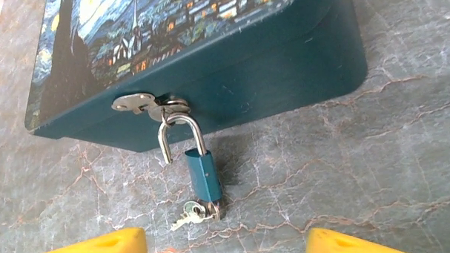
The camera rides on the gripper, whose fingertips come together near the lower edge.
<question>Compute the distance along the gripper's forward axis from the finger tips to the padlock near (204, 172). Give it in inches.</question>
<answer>2.1 in</answer>
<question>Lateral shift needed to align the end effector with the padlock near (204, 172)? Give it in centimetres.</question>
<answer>1.1 cm left</answer>
